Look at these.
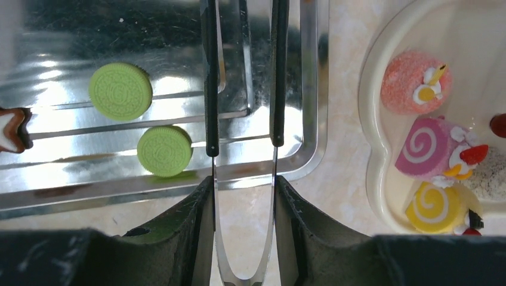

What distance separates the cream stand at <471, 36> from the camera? around 227 millimetres
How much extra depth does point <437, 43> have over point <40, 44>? around 38 millimetres
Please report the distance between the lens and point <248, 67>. around 213 millimetres
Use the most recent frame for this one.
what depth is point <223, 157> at around 234 millimetres
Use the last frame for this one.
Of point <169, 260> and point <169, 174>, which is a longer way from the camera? point <169, 174>
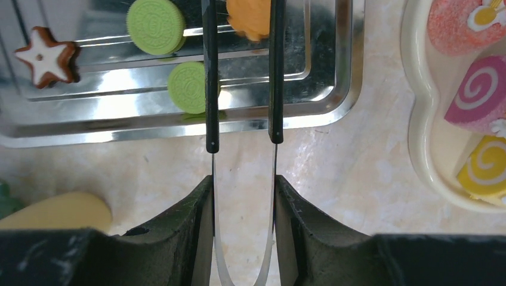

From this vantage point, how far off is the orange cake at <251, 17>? around 196 millimetres
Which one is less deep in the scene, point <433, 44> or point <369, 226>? point <433, 44>
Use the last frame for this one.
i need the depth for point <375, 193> around 255 millimetres
